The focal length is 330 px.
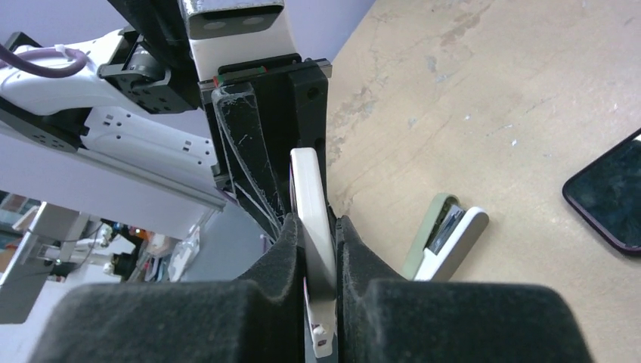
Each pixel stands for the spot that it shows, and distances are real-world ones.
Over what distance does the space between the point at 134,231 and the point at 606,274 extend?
5.840 ft

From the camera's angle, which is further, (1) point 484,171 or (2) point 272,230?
(1) point 484,171

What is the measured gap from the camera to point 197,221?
1006mm

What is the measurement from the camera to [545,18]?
35.4 cm

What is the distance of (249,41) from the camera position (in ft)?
0.562

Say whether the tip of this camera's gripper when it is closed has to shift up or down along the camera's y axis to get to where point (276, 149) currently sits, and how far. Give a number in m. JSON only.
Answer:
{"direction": "up", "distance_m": 0.039}

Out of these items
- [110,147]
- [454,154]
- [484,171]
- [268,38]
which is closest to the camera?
[268,38]

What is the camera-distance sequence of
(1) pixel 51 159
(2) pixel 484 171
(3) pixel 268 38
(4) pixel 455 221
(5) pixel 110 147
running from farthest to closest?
(1) pixel 51 159, (5) pixel 110 147, (2) pixel 484 171, (4) pixel 455 221, (3) pixel 268 38

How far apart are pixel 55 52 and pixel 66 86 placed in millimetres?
35

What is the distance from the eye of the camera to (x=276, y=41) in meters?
0.177

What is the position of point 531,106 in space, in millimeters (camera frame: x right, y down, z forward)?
(208, -82, 330)

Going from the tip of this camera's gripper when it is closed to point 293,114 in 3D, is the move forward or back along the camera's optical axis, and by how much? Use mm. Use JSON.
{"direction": "forward", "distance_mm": 41}

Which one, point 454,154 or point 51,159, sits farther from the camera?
point 51,159

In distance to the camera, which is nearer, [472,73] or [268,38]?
[268,38]

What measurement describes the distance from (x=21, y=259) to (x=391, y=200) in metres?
1.191

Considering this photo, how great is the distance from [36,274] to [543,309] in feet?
4.602

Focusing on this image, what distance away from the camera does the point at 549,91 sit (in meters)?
0.321

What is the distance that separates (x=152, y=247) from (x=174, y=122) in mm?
864

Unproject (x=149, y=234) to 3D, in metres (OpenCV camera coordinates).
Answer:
(-0.844, 0.227, 1.553)

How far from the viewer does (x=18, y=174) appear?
2.614 feet

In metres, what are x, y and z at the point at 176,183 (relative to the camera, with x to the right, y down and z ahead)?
(-0.375, -0.009, 0.818)

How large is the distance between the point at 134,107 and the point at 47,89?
0.114 meters

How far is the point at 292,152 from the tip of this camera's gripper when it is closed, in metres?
0.035

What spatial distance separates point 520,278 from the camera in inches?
11.07

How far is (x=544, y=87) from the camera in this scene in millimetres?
326

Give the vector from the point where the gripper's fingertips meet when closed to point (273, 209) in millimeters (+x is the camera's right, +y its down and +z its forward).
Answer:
(-31, -2, 52)

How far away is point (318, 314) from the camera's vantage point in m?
0.119
